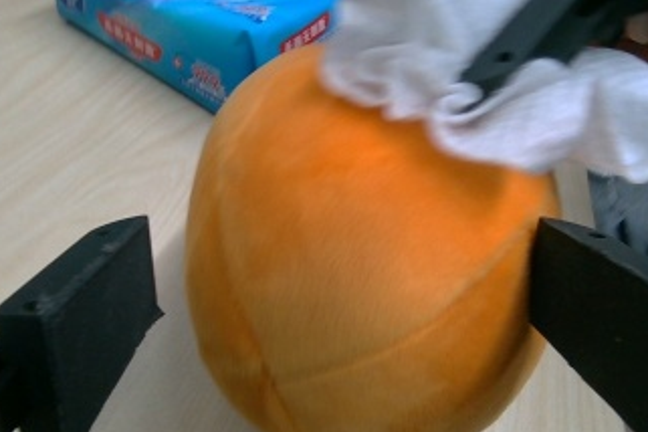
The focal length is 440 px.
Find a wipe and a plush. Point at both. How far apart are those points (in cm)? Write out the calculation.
Wipe: at (596, 112), depth ≈ 10.2 cm
Plush: at (362, 233), depth ≈ 8.6 cm
Gap across the image ≈ 6.4 cm
Depth gap = 10.2 - 8.6 = 1.6 cm
Straight-line distance = √(gap across the image² + depth gap²) = √(6.4² + 1.6²) = 6.6 cm
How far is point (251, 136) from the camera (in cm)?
10.3
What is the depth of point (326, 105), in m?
0.101
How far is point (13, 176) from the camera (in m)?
0.216
